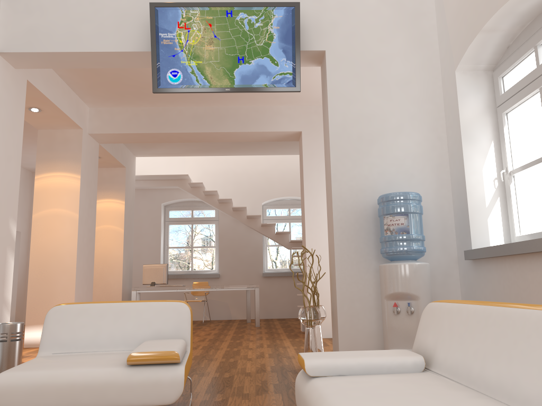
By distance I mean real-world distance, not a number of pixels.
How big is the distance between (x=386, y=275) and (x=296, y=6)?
101 inches

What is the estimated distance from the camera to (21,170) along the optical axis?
10.3 m

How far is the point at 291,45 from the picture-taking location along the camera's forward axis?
4396 mm

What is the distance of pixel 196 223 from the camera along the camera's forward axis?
433 inches

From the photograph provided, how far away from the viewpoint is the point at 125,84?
243 inches

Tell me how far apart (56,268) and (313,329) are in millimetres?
3951

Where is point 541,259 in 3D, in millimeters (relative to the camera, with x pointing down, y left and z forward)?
(362, -1735, 3014)

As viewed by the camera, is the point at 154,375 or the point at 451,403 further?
the point at 154,375

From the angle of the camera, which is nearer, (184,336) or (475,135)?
(184,336)

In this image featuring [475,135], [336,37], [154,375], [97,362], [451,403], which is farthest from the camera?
[336,37]

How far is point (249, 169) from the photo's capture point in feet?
35.8

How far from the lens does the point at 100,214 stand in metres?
8.72

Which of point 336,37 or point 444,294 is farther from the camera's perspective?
point 336,37

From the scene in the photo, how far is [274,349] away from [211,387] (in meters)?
2.04

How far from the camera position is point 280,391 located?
333cm

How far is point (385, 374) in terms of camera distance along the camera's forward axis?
2.02 m

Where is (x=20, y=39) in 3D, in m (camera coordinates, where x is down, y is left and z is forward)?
(-1.57, 2.40, 4.50)

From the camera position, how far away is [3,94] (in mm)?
4585

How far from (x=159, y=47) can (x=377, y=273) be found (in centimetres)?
288

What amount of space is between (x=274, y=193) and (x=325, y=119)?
20.5ft

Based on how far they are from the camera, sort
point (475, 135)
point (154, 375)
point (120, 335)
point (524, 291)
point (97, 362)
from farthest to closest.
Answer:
point (475, 135) > point (524, 291) > point (120, 335) > point (97, 362) > point (154, 375)

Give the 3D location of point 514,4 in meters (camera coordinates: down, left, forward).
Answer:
(-1.44, -1.76, 3.40)

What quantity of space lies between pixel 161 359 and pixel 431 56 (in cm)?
380
